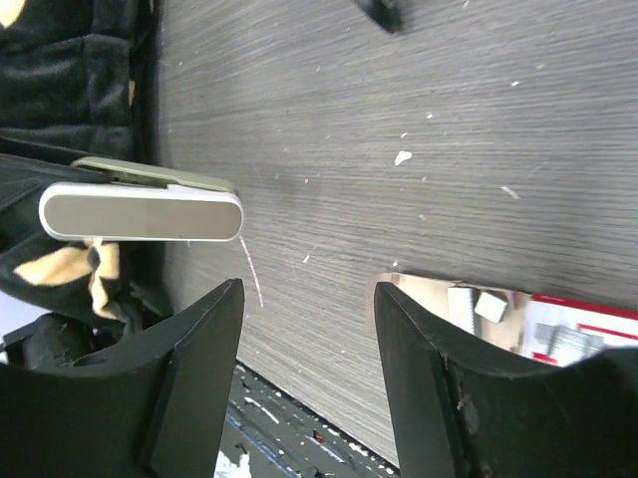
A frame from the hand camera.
What distance separates the spot at pixel (x=386, y=191) from the spot at pixel (x=453, y=351)?
[a] 0.30 metres
[b] 0.17 metres
Answer: b
Is it the spot at pixel (x=386, y=191) or the spot at pixel (x=56, y=102) that's farther from the camera?
[a] the spot at pixel (x=386, y=191)
[b] the spot at pixel (x=56, y=102)
Answer: b
Please give distance of the spot at pixel (x=254, y=22) from the spot at pixel (x=171, y=215).
[a] 0.05 metres
[b] 0.38 metres
[c] 0.20 metres
[d] 0.10 metres
Answer: c
The spot at pixel (x=35, y=338) is how far from the camera?
[a] 0.40 metres
[b] 0.85 metres
[c] 0.19 metres
Answer: a
For the log: distance between the spot at pixel (x=213, y=264) and the spot at pixel (x=56, y=102)?
[a] 0.12 metres
[b] 0.06 metres
[c] 0.48 metres
[d] 0.24 metres
Answer: d
Between the spot at pixel (x=171, y=215) and the spot at pixel (x=453, y=351), which is at greater depth?
[a] the spot at pixel (x=171, y=215)
[b] the spot at pixel (x=453, y=351)
Answer: a
Report the depth value at the spot at pixel (x=213, y=264).
[a] 0.79 metres
[b] 0.39 metres
Answer: b
